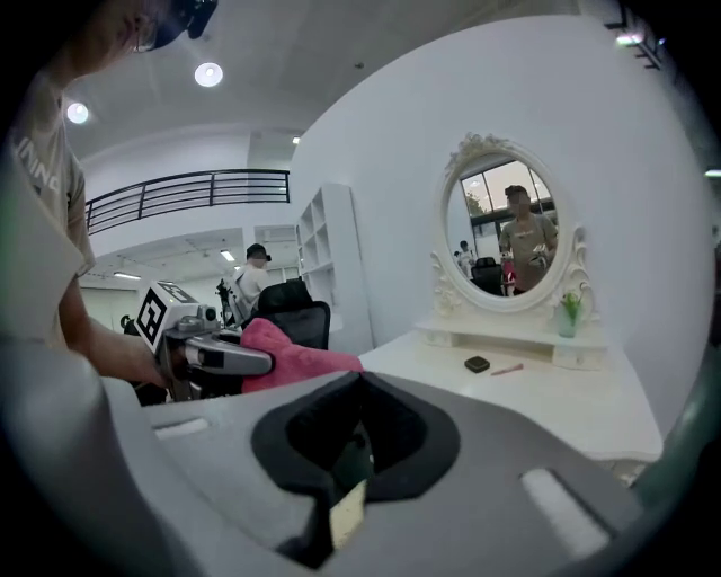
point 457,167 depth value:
606 mm
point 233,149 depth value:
2454 mm
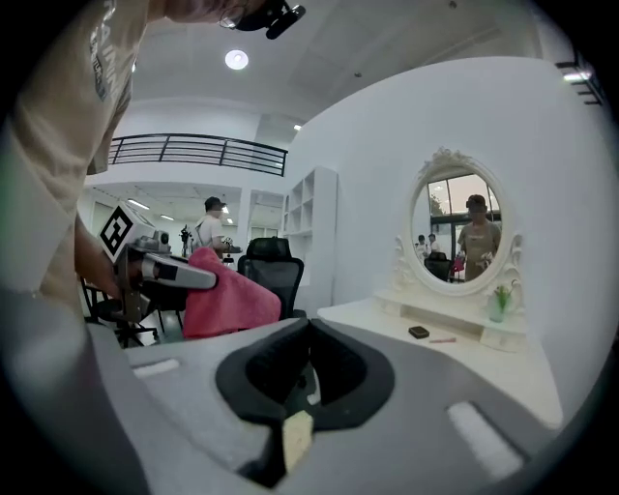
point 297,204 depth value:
1842 mm
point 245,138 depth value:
2991 mm
